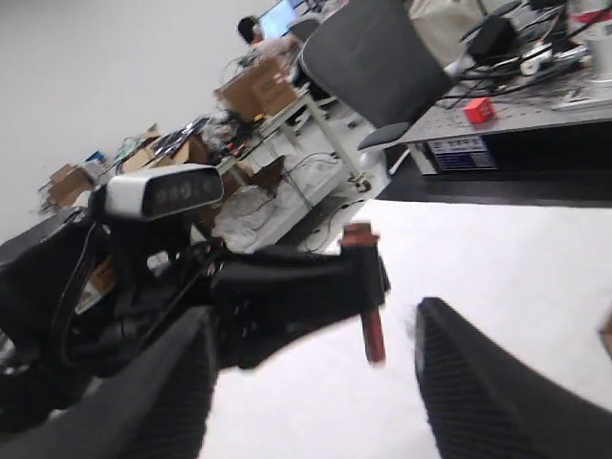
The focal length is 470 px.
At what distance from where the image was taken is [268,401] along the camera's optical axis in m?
0.63

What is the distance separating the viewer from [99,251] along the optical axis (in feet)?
0.88

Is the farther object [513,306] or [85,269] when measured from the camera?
[513,306]

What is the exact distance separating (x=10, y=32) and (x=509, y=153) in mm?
3685

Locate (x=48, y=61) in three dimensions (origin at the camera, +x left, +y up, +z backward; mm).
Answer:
(1881, 1065, -3412)

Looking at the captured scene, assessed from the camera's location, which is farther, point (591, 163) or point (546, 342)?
point (591, 163)

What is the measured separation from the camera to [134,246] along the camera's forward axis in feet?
0.86

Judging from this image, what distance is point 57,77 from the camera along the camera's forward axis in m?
3.45

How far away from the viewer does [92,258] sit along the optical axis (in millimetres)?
265

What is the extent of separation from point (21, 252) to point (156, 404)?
0.697 ft

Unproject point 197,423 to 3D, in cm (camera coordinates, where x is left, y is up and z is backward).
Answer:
(2.5, -4.8, -10.6)

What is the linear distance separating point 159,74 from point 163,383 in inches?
155.02

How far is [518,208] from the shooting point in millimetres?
657

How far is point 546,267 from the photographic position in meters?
0.54

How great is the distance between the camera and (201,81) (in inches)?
149.24

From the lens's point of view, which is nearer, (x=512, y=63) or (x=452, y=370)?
(x=452, y=370)

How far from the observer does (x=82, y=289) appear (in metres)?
0.26

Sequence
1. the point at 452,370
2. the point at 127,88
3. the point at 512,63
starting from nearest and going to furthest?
the point at 452,370, the point at 512,63, the point at 127,88

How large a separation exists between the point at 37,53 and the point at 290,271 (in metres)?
3.86

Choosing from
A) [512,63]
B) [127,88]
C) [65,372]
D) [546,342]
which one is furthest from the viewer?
[127,88]

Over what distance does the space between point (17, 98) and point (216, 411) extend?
11.497 ft

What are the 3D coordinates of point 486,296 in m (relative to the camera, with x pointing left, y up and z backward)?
(-0.210, -0.104, -0.559)

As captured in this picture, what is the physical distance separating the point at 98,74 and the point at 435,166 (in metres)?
3.34
